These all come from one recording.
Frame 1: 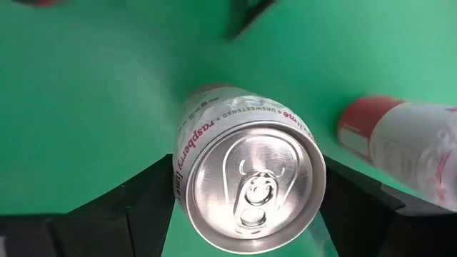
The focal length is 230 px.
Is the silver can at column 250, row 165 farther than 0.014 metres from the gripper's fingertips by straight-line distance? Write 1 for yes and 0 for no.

1

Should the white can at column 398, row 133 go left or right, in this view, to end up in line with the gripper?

left

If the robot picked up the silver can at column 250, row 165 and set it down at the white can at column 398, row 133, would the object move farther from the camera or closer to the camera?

farther

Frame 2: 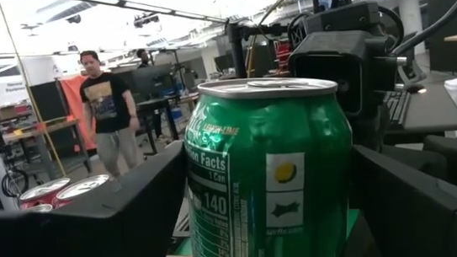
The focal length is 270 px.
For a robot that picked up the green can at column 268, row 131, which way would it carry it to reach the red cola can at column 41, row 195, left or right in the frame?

left

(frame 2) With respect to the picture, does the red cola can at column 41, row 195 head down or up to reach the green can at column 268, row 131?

up

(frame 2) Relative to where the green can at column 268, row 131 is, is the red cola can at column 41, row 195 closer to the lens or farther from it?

farther

